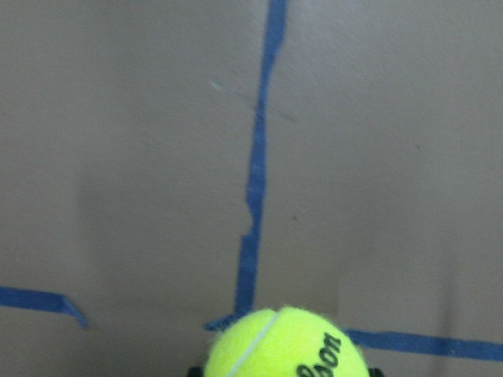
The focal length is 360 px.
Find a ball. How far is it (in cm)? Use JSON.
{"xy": [288, 342], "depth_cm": 13.0}
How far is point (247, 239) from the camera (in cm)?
18.7
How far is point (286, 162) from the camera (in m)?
0.19
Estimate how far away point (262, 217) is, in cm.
18.7
